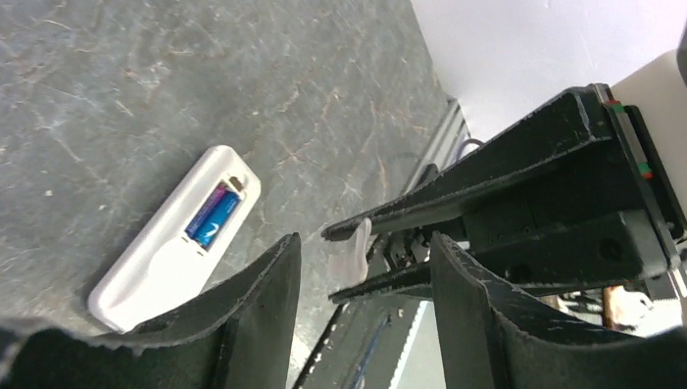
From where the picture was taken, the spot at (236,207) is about 29.3 centimeters away.
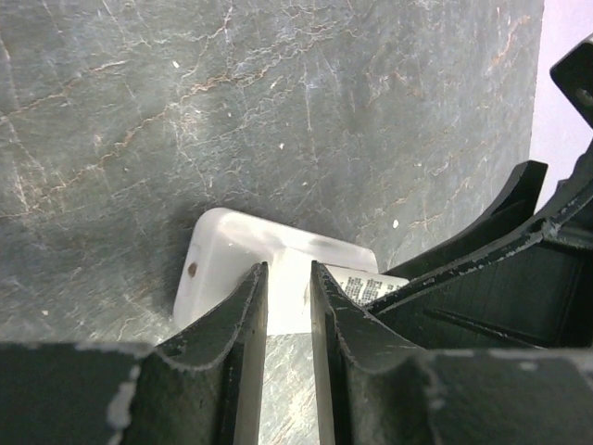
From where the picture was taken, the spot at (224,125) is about 16.1 centimeters away.
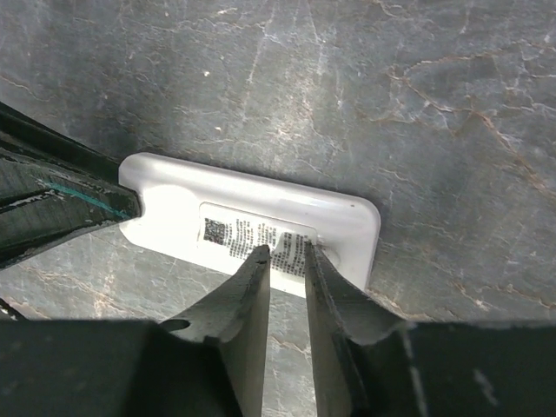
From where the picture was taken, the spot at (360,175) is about 16.3 centimeters away.
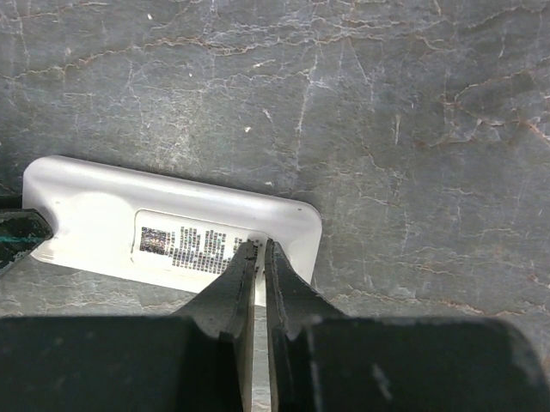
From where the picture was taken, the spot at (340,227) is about 17.4 centimeters away.
